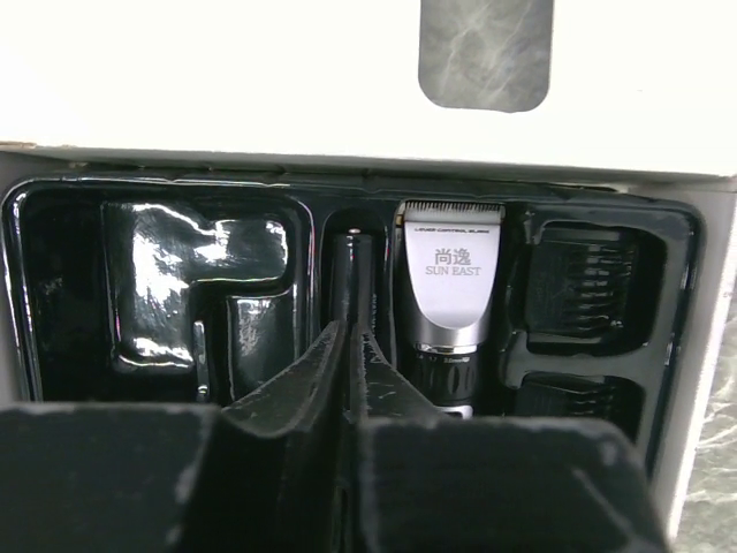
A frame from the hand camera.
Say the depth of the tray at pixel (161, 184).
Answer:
It's 6.2 inches away.
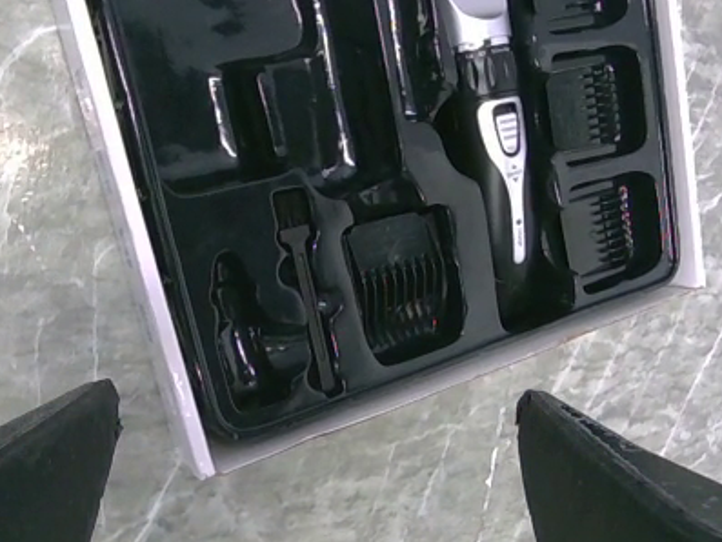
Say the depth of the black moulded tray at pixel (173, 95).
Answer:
It's 11.6 inches away.
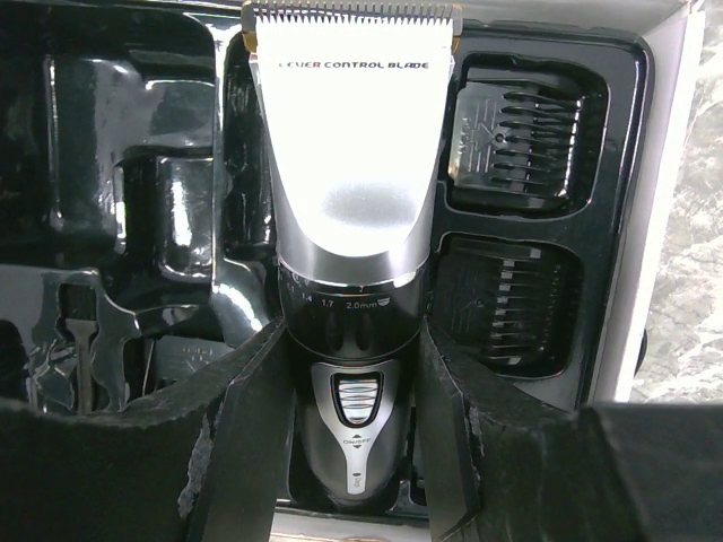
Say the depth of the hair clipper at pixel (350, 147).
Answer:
It's 3.6 inches away.
